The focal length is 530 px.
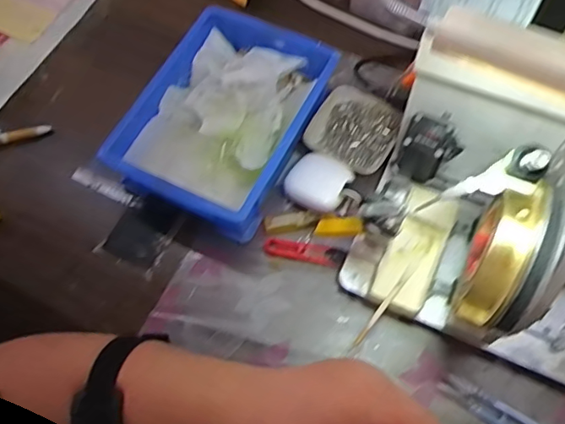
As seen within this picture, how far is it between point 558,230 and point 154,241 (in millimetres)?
401

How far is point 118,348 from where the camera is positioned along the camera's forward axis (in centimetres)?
37.1

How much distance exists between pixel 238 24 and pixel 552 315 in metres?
0.480

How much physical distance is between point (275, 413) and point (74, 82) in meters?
0.562

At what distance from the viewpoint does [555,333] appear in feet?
1.680

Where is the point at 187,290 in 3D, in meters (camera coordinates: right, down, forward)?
(-0.101, 0.083, 0.569)

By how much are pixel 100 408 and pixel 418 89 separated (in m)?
0.387

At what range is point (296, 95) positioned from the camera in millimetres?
651

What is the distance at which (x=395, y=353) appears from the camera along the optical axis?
1.757 feet

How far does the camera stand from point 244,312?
55.7 cm

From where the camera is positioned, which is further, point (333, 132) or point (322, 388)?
point (333, 132)

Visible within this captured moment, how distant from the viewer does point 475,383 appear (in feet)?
1.709

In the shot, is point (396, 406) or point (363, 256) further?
point (363, 256)

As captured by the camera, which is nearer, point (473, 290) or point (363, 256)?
point (473, 290)

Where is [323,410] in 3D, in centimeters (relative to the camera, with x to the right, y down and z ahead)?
(2.2, 11.0, 29.9)

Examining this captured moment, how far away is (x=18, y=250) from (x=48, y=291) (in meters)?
0.070

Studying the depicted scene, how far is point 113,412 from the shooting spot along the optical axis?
1.140 ft

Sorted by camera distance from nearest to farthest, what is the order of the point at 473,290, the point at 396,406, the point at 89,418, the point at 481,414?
the point at 396,406 < the point at 89,418 < the point at 473,290 < the point at 481,414

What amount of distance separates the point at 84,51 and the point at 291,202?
0.384m

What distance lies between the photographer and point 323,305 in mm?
559

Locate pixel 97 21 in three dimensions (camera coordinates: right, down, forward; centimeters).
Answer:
(-27.4, -28.2, 78.3)

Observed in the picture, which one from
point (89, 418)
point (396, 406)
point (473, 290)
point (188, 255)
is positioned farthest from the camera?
point (188, 255)

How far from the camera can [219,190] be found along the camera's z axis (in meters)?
0.608
